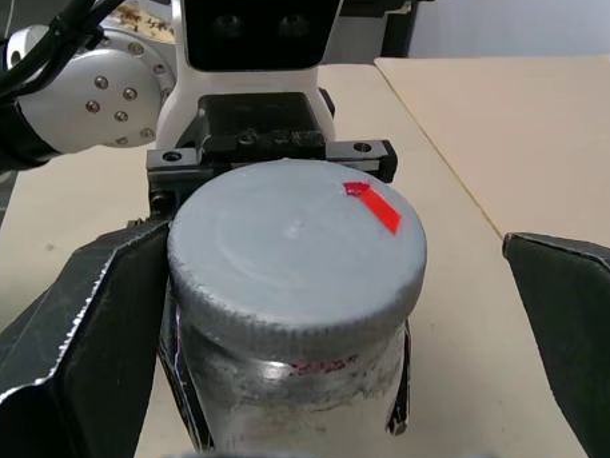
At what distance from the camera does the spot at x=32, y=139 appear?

The camera is 0.238m from the spot at x=32, y=139.

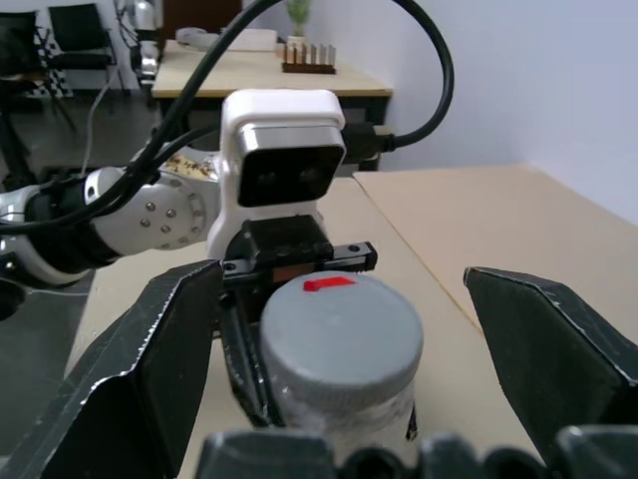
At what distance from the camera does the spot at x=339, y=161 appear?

The camera is 0.162m from the spot at x=339, y=161.

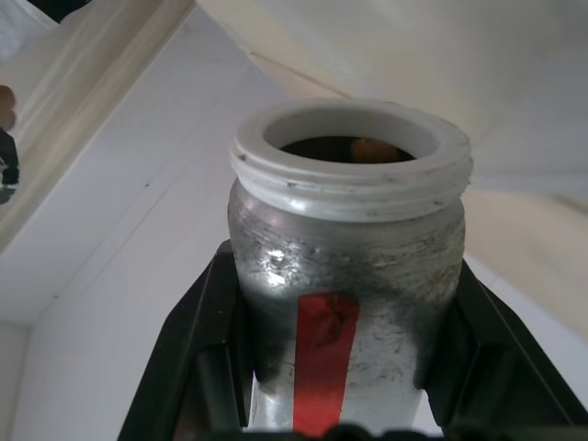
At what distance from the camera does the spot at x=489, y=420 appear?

The camera is 0.063m from the spot at x=489, y=420.

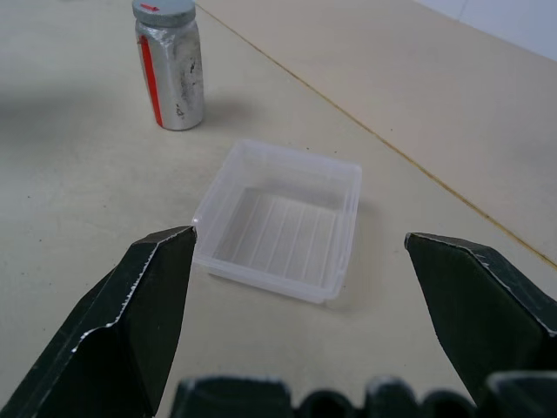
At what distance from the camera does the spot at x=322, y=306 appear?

The camera is 0.230m from the spot at x=322, y=306.

